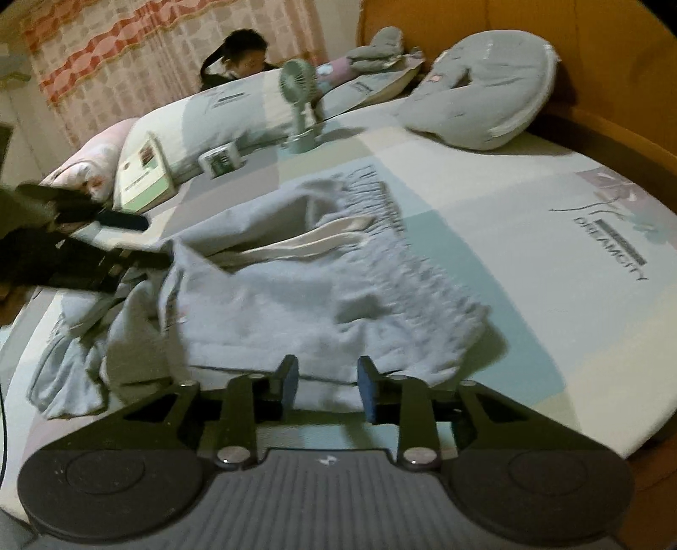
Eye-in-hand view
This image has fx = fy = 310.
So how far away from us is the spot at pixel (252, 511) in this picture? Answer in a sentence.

The range from the camera to the spot at pixel (252, 511) is 42 mm.

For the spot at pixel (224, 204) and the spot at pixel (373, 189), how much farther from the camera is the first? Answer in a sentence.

The depth offset of the spot at pixel (224, 204) relative to the spot at pixel (373, 189) is 189 mm.

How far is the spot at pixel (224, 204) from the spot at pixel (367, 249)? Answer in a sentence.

The spot at pixel (224, 204) and the spot at pixel (367, 249) are 366 mm apart.

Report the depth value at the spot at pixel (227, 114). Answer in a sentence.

The range from the camera to the spot at pixel (227, 114) is 707 mm.

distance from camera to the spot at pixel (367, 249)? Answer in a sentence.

The estimated depth of the spot at pixel (367, 249) from the camera is 259 mm.

